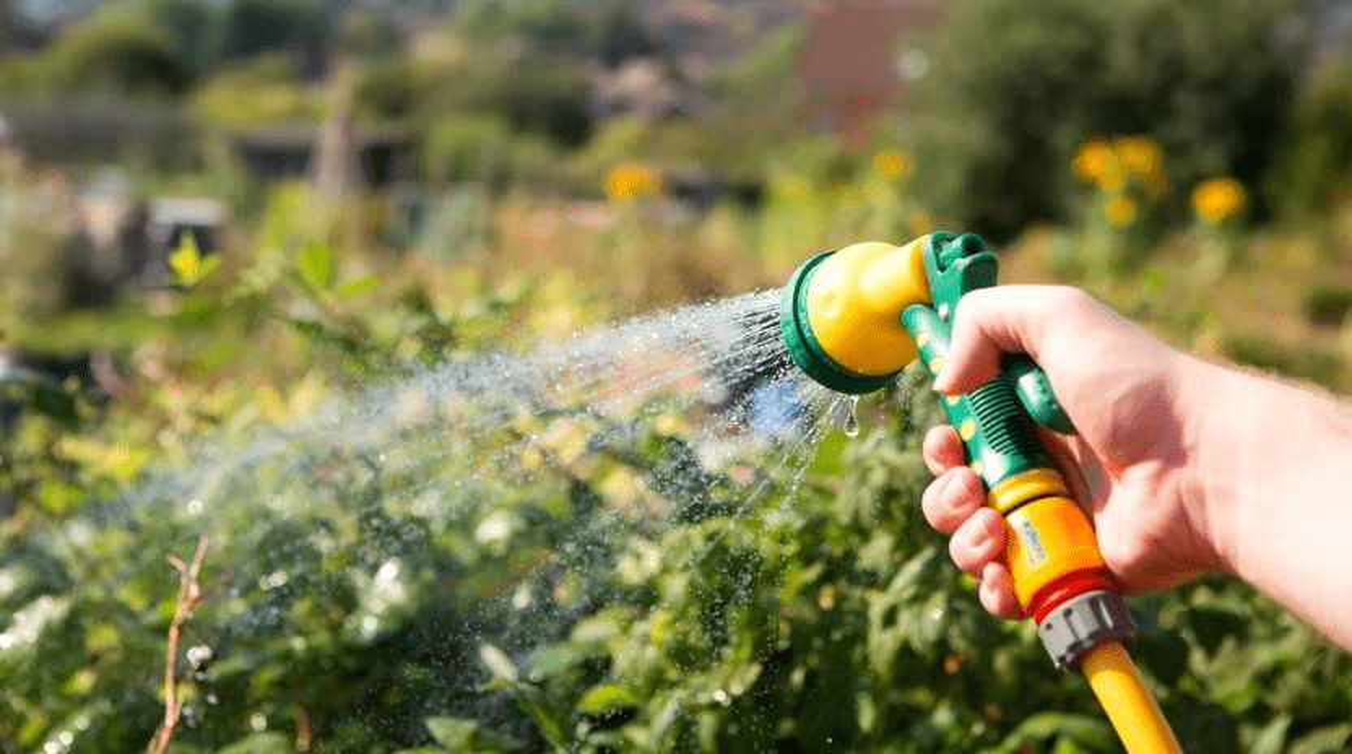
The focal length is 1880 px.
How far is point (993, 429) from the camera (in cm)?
68.3
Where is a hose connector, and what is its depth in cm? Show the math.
Pixel: (1084, 626)
Endpoints: (1044, 644), (1126, 610)
Apparent size = √((1126 - 1044)² + (644 - 610)²) = 89 px
True size ≈ 3.0 cm
Depth = focal length · true size / apparent size = 1880 · 3.0 / 89 = 63.4 cm
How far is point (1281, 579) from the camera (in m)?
0.660
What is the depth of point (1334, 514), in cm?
63.8
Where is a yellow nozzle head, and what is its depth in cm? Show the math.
Pixel: (855, 314)
Endpoints: (811, 376), (922, 238)
Apparent size = √((922 - 811)² + (376 - 238)²) = 177 px
True size ≈ 6.8 cm
Depth = focal length · true size / apparent size = 1880 · 6.8 / 177 = 72.2 cm
